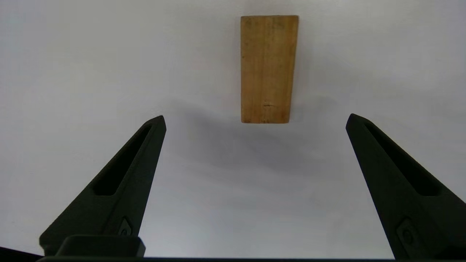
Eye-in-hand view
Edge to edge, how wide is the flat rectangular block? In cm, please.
2.8
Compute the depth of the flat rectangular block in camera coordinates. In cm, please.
12.6
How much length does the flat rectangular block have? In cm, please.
5.7
